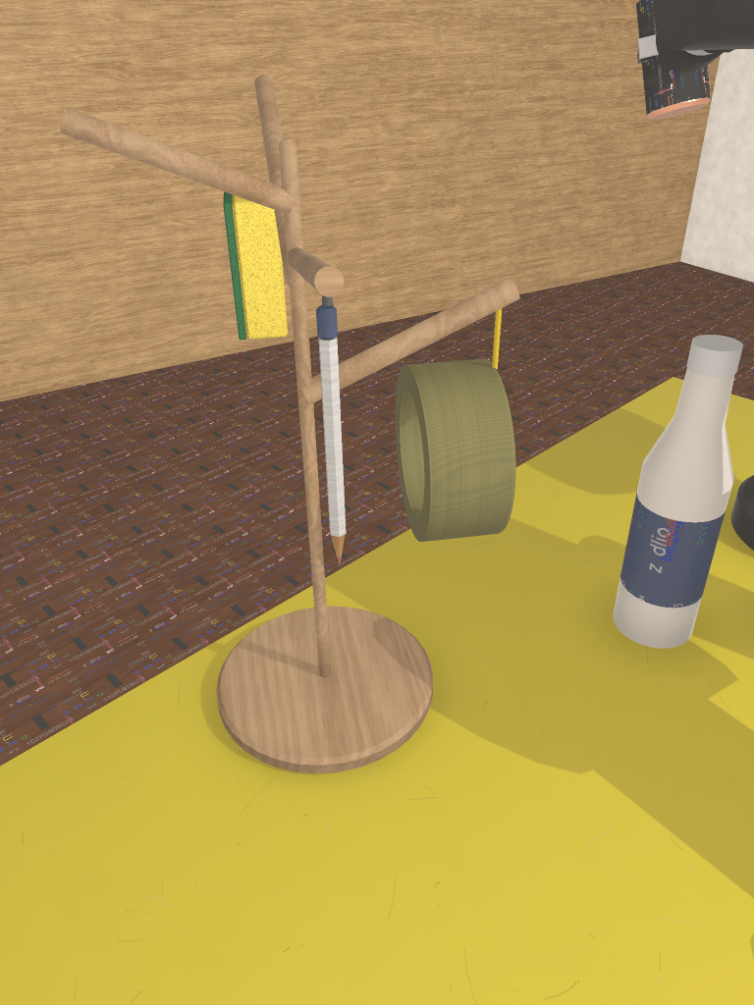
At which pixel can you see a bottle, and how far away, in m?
[680, 504], 0.511 m

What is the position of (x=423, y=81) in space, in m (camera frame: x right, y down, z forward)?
(0.196, -1.769, 3.201)

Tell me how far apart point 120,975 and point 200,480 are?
2.10 m

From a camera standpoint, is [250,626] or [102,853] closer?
[102,853]

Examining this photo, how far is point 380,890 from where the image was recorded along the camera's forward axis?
42.0 centimetres

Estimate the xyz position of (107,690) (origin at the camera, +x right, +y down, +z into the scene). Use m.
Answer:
(-0.587, 0.410, 1.658)

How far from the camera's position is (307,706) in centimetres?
51.6

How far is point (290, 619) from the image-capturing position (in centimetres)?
59.0

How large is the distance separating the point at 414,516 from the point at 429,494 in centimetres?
5.5

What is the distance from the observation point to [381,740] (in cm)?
49.0

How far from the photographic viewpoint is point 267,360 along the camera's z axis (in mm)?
3264

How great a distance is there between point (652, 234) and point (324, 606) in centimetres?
437.4

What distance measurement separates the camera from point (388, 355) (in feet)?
1.36

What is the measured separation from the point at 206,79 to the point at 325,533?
182.0cm

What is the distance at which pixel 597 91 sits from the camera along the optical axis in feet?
11.98

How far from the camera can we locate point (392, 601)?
2.065 ft

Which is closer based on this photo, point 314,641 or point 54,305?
point 314,641

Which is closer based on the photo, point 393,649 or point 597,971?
point 597,971
